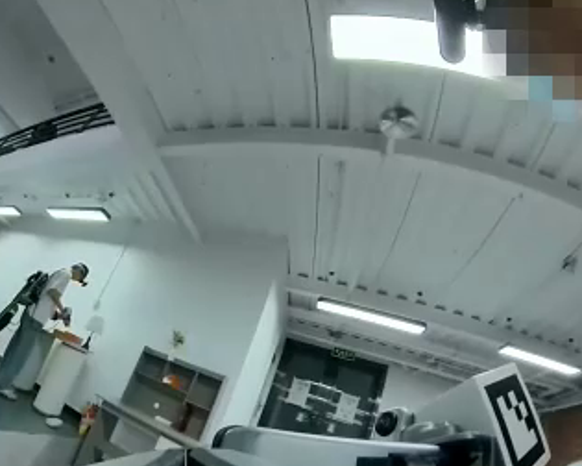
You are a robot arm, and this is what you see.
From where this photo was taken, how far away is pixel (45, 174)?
approximately 263 cm
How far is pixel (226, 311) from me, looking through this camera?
approximately 252 cm
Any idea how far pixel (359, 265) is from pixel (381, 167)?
approximately 125 cm
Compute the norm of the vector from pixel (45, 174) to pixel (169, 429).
approximately 331 cm
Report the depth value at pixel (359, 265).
approximately 314 cm
